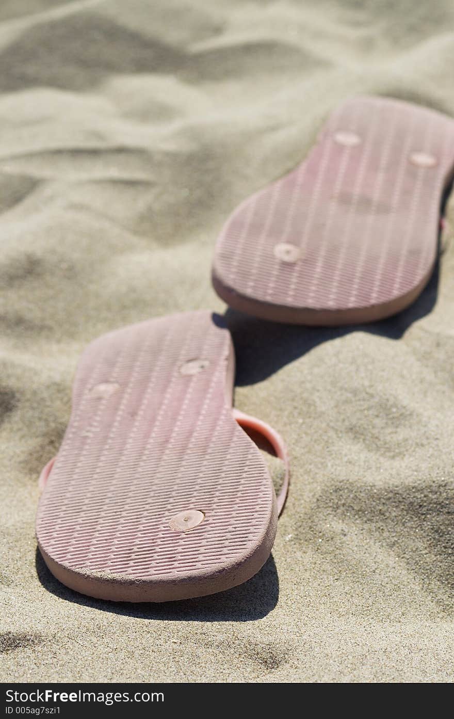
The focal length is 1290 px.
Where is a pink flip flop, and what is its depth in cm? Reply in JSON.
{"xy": [157, 468], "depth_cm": 56.7}
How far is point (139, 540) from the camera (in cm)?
53.7
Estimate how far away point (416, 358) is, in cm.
62.7
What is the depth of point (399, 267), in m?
0.660
